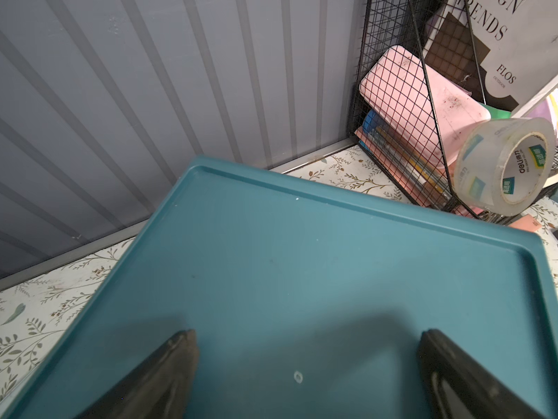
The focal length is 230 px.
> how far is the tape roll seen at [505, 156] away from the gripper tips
29.5 centimeters
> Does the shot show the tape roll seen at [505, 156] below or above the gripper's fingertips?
above
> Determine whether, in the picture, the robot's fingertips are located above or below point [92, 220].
below
